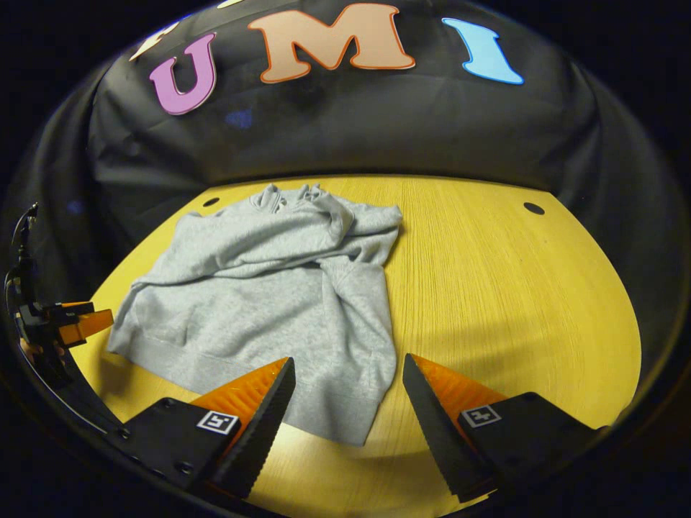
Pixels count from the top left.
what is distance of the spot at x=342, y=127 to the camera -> Around 49.6 centimeters.
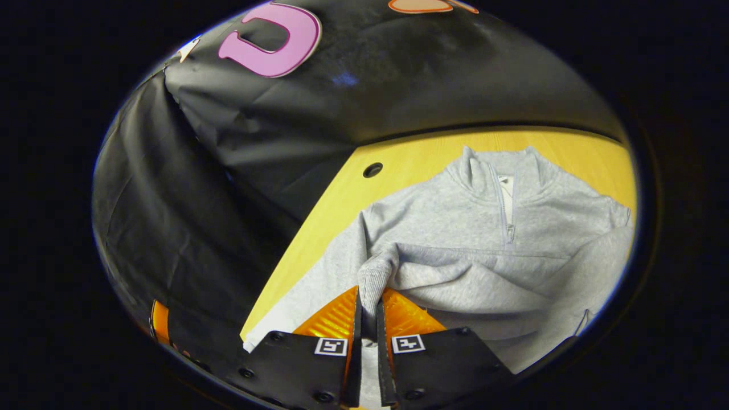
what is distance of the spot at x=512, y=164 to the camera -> Around 20.7 centimeters.
